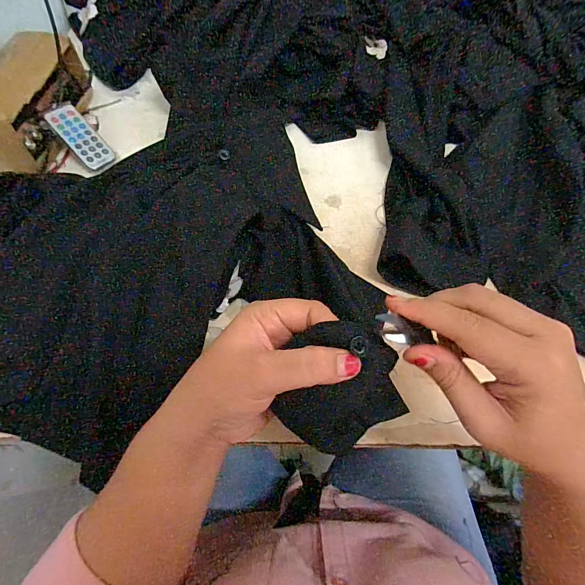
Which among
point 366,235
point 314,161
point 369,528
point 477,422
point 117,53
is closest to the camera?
point 477,422

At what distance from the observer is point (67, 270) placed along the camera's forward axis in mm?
348

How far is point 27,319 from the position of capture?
1.046 feet

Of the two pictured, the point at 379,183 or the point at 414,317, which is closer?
the point at 414,317

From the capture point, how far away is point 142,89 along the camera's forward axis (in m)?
0.54

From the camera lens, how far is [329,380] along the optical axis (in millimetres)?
191

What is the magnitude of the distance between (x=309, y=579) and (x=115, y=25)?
765mm

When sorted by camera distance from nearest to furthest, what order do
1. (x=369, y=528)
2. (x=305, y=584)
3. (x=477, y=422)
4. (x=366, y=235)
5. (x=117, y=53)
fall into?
(x=477, y=422)
(x=305, y=584)
(x=369, y=528)
(x=366, y=235)
(x=117, y=53)

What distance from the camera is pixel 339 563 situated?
29.1cm

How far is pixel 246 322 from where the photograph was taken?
0.22 m

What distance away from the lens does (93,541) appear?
22.6 cm

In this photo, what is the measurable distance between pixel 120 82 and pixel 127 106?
0.06 m

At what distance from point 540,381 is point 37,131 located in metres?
0.57

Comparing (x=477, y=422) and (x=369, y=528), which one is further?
(x=369, y=528)

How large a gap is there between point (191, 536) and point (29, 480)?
457 mm

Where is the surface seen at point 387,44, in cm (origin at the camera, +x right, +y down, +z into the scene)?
(14.6, -38.1, 55.7)

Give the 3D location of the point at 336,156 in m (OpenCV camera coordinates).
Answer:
(0.059, -0.180, 0.478)

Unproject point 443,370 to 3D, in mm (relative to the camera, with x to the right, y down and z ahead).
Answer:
(81, 42, 195)

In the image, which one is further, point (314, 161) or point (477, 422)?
point (314, 161)

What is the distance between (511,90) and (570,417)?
0.49 m

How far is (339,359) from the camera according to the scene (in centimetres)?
19.5

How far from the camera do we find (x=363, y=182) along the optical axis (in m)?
0.46

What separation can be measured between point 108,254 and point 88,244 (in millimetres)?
20
